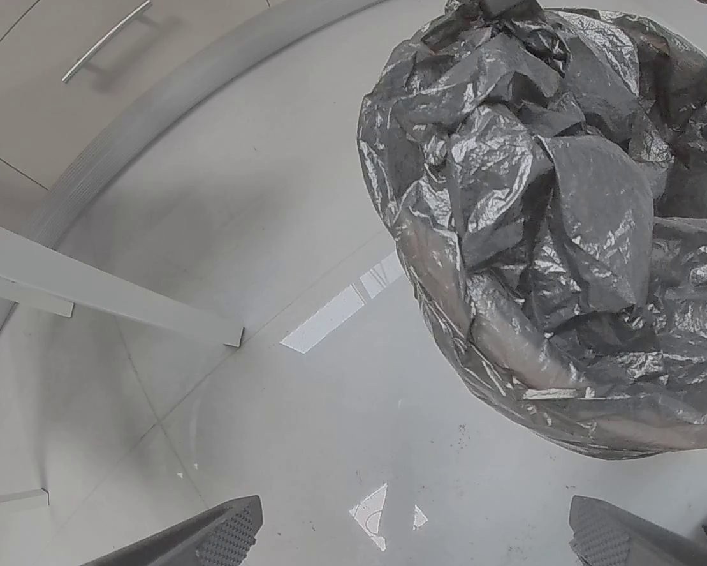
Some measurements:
<question>From where this photo was taken, how far away is the spot at pixel (365, 78)?</question>
<answer>approx. 490 millimeters</answer>
<question>I want to know how far the spot at pixel (340, 111) is from the spot at pixel (140, 192).</question>
<answer>approx. 341 millimeters</answer>
<question>How far does the camera sit from the spot at pixel (140, 192)?</question>
<answer>approx. 506 millimeters</answer>
<question>Which of these is closer to the viewer: the spot at pixel (216, 475) or the spot at pixel (340, 111)?</question>
<answer>the spot at pixel (216, 475)</answer>
<question>The spot at pixel (693, 510) — depth?</question>
<answer>approx. 212 millimeters</answer>
<question>Can you tell how far the spot at pixel (645, 513) is from the camera?</question>
<answer>approx. 225 millimeters</answer>
<question>I want to know how far the spot at pixel (286, 228) is from the camera.</question>
<answer>approx. 425 millimeters</answer>
